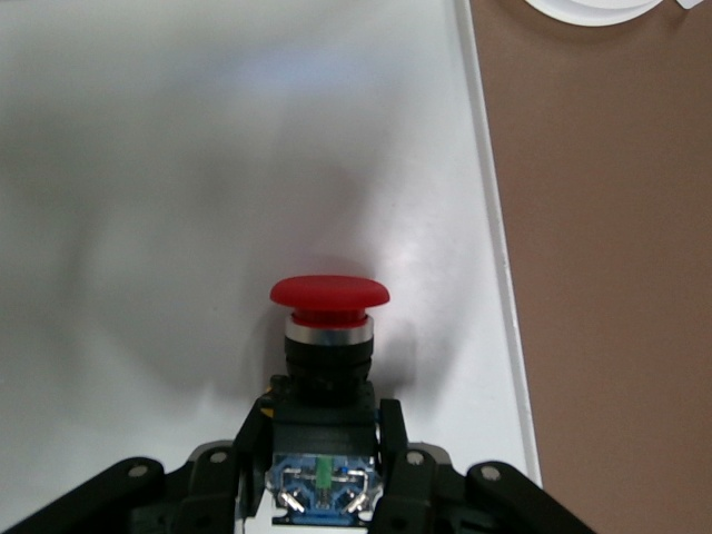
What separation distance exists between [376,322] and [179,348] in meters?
0.07

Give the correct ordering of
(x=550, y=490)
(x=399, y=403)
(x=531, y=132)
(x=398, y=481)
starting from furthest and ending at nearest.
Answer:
(x=550, y=490)
(x=531, y=132)
(x=399, y=403)
(x=398, y=481)

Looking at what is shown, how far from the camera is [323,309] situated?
5.22 inches

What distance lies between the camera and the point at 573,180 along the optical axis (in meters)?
0.31

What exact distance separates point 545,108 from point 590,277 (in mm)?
127

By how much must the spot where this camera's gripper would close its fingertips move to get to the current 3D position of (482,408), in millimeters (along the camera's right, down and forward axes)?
(58, -6, 2)

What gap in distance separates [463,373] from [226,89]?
0.14 metres

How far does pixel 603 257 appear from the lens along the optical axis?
315mm

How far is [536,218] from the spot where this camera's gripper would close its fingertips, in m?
0.22

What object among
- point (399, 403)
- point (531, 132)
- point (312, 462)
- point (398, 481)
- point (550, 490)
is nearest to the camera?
point (398, 481)

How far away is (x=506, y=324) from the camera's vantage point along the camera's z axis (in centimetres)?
16.5

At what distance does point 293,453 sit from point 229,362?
4.5 centimetres

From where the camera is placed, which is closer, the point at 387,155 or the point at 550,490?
the point at 387,155

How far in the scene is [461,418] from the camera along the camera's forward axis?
0.543ft

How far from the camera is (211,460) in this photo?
11.5cm

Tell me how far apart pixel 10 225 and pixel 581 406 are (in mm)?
357

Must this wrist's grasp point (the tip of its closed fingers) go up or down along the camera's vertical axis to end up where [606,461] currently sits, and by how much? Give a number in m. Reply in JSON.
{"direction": "down", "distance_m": 0.088}

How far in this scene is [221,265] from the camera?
0.15m

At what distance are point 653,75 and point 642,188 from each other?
81mm

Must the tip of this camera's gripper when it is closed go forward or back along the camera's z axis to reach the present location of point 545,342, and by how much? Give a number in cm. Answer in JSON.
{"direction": "forward", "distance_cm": 15.3}

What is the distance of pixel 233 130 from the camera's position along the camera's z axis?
0.499 ft

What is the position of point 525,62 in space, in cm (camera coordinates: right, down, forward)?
(11.7, -14.5, 30.0)

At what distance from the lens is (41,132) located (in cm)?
14.7

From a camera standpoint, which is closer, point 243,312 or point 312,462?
point 312,462

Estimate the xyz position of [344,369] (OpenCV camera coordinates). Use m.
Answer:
(-0.005, 0.031, 0.134)

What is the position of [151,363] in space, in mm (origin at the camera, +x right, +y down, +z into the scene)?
(-75, 34, 156)

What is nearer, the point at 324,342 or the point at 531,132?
the point at 324,342
